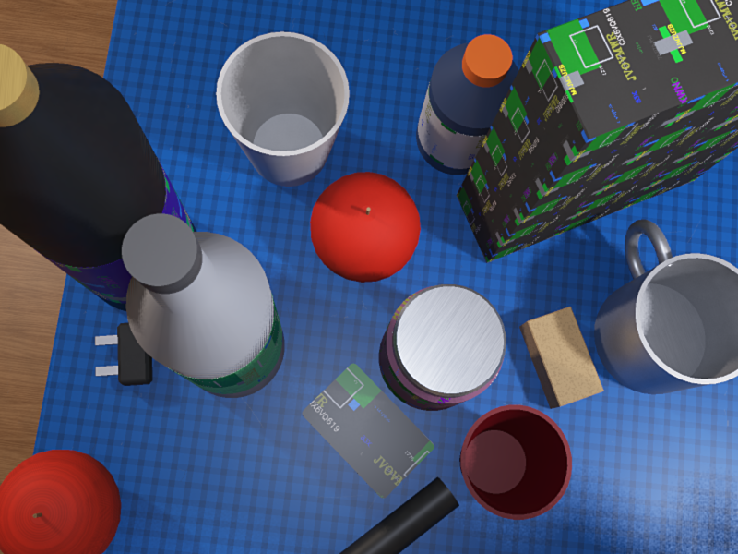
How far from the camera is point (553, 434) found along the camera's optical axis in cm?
58.1

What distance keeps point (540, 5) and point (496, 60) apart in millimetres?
195

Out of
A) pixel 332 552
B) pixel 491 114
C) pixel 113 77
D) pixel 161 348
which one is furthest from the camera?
pixel 113 77

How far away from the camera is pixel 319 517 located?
62.7 centimetres

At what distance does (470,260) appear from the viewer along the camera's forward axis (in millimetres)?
672

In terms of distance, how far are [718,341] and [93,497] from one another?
0.447m

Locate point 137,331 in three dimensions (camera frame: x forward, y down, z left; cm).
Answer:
(45.3, 2.8, 11.9)

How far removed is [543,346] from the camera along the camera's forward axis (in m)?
0.632

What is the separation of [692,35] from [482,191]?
0.684 ft

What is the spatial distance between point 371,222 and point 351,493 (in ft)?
0.640

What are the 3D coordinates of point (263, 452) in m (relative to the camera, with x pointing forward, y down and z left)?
(0.634, 0.127, 0.076)

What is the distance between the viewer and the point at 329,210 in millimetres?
606

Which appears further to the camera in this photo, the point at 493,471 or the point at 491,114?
the point at 493,471

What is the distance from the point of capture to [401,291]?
0.664 m

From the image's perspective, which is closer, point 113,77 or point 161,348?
point 161,348

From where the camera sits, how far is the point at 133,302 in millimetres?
449

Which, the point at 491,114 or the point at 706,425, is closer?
the point at 491,114

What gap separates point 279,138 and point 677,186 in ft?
1.028

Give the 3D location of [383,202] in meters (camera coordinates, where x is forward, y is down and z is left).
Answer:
(0.603, -0.051, -0.010)

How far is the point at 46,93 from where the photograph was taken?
14.99 inches

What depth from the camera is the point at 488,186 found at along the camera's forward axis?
1.946 feet

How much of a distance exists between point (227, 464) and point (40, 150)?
0.312m

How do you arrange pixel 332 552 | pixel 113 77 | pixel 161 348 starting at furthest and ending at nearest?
pixel 113 77 → pixel 332 552 → pixel 161 348
